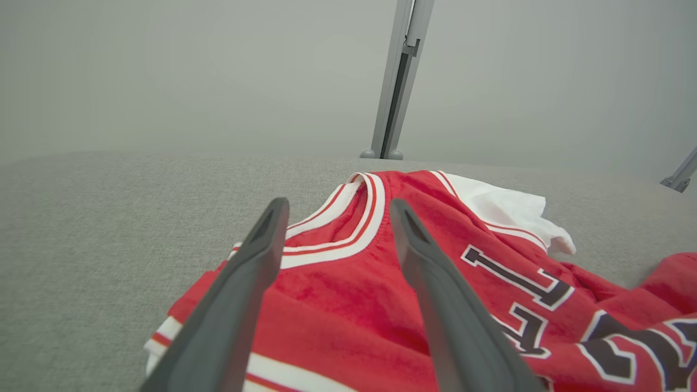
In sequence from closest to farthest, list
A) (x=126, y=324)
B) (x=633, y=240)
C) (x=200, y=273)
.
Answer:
(x=126, y=324)
(x=200, y=273)
(x=633, y=240)

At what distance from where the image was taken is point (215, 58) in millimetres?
537

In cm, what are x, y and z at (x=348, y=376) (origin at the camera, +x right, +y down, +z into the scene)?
(0.0, 9.3, 12.9)

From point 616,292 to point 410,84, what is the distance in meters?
0.55

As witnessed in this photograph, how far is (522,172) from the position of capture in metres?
0.40

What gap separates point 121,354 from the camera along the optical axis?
139 mm

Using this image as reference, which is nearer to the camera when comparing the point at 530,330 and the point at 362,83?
the point at 530,330

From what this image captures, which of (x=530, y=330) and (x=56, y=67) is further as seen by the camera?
(x=56, y=67)

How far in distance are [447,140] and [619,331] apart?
2.030 ft

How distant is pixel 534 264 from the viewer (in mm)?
175

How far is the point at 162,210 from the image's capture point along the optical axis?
0.24 metres

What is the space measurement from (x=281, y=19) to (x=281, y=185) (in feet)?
1.30

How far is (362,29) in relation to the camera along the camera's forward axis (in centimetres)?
53.7

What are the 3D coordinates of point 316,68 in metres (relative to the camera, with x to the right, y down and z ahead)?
(-0.070, -0.257, 0.569)

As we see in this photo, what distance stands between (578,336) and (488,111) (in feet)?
2.10

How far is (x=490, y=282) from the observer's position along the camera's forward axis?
17.9 centimetres

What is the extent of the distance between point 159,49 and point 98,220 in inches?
17.85

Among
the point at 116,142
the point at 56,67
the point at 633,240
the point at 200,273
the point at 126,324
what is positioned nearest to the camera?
the point at 126,324

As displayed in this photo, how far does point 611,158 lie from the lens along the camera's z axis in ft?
2.61

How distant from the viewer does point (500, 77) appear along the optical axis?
62.6cm

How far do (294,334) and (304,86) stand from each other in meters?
0.54

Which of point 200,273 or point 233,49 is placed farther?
point 233,49

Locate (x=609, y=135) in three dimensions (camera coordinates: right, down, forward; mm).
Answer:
(765, -152, 747)
